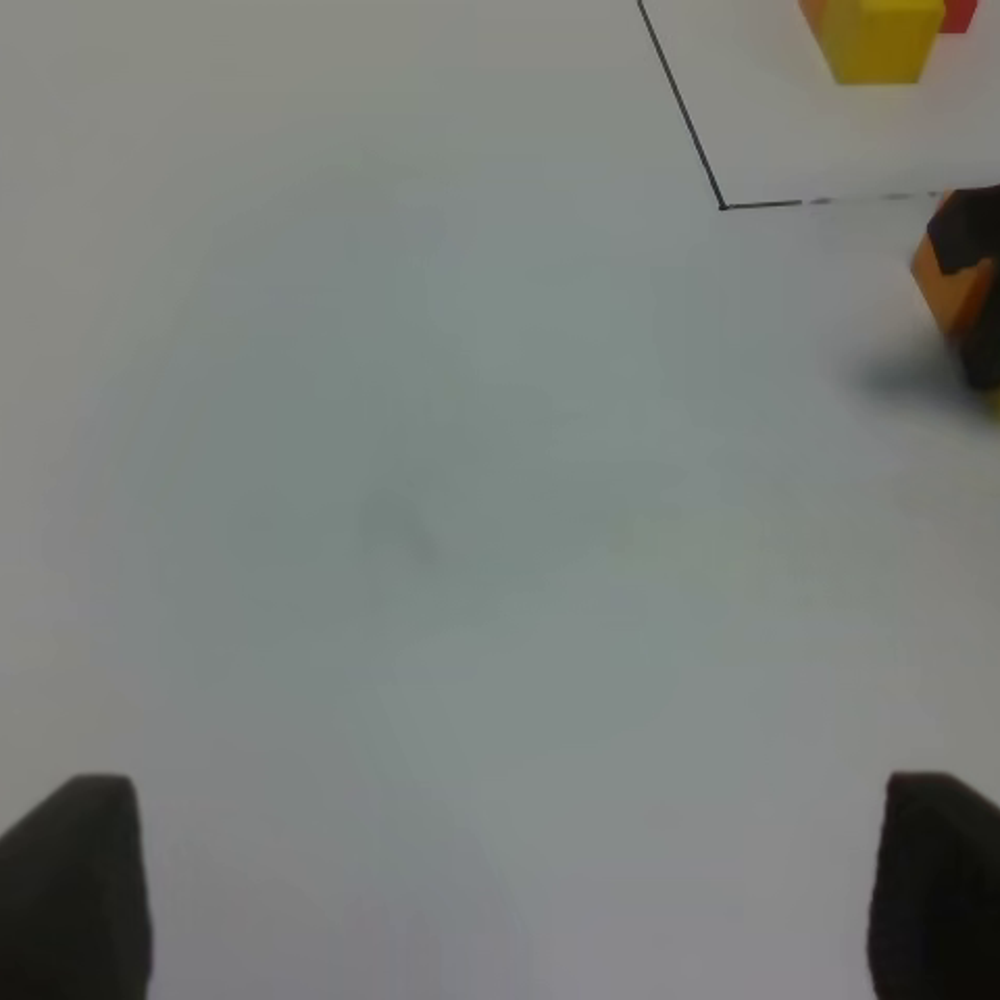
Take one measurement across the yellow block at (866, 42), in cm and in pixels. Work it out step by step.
True span ≈ 5.0 cm
Edges: (821, 42), (932, 42)
Span in pixels = 932 − 821 = 111 px
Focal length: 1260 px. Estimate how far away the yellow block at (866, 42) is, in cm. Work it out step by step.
Depth = focal length × true span ÷ span in pixels = 1260 × 5.0 ÷ 111 = 56.8 cm
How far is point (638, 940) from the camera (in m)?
0.355
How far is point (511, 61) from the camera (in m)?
0.599
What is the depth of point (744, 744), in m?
0.392
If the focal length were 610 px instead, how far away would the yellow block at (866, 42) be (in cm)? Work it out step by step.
Depth = focal length × true span ÷ span in pixels = 610 × 5.0 ÷ 111 = 27.5 cm
